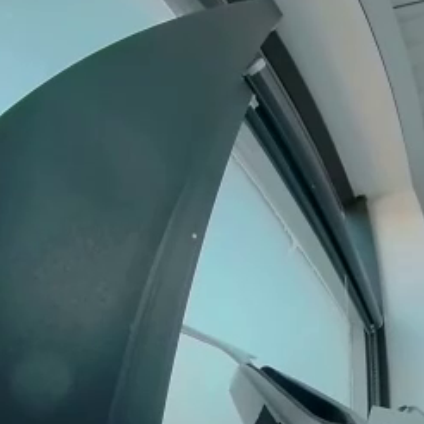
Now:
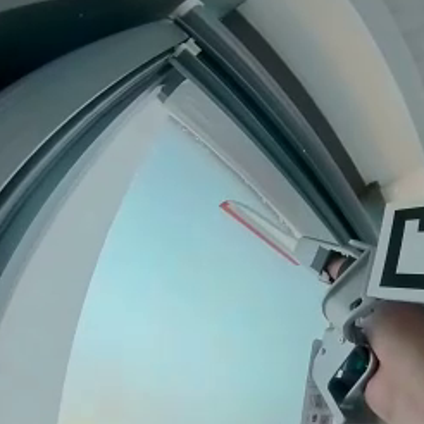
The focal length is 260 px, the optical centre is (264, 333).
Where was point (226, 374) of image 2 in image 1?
[246, 334]
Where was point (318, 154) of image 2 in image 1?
[321, 188]
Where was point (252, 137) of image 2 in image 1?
[280, 173]
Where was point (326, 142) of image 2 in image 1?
[325, 154]
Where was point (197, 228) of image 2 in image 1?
[234, 233]
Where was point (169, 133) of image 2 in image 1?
hidden
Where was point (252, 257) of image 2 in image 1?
[264, 257]
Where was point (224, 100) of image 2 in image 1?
[267, 145]
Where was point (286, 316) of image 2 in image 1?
[282, 301]
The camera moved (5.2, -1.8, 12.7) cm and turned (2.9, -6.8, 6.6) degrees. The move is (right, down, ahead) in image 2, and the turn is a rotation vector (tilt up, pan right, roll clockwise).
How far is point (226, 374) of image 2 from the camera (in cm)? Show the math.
In image 1: (246, 334)
Lens distortion: small
Corrected for the turn = (246, 334) rotated by (-2.9, 6.8, -6.6) degrees = (278, 347)
Disparity in x = 278 - 226 = 52 px
Pixels from centre = 278 - 264 = 14 px
Depth = (focal length * move right - pixels from centre * move ahead) / disparity = (260 * 5.2 - 14 * 12.7) / 52 = (1352 - 177.8) / 52 = 1174.2 / 52 = 22.6 cm
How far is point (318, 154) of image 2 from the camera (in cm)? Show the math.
In image 1: (321, 188)
Lens distortion: too large to triangulate
Depth: about 29.0 cm
